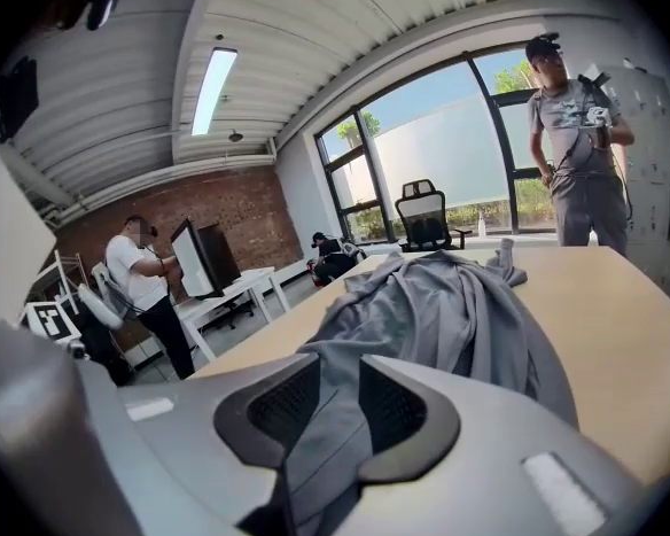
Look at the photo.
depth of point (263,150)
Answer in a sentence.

The camera's distance to point (263,150) comes out to 3.03 meters.

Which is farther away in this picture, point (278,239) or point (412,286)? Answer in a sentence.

Between point (412,286) and point (278,239), the one that lies farther from the camera is point (278,239).

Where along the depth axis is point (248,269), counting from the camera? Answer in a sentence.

From the viewpoint of this photo, point (248,269) is 3.02 meters away.

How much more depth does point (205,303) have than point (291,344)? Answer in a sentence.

Depth-wise, point (205,303) exceeds point (291,344) by 0.62 meters.

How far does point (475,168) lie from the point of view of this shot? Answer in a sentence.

The range from the camera to point (475,168) is 1.44 meters.

